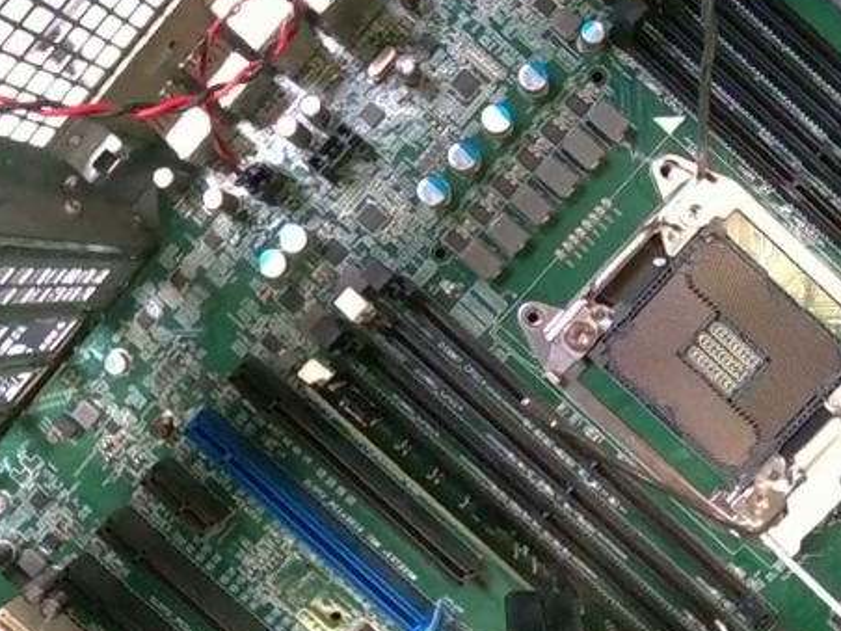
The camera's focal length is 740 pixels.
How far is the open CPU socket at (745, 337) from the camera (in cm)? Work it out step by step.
Physical size ~ 7.7 cm
Opposite edges: (635, 457), (818, 259)
Apparent size = sqrt((818 - 635)**2 + (457 - 259)**2) = 270 px
Distance = focal length * physical size / apparent size = 740 * 7.7 / 270 = 21.1 cm
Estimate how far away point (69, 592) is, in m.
0.21
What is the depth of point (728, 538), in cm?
21.4
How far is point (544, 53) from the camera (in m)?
0.21
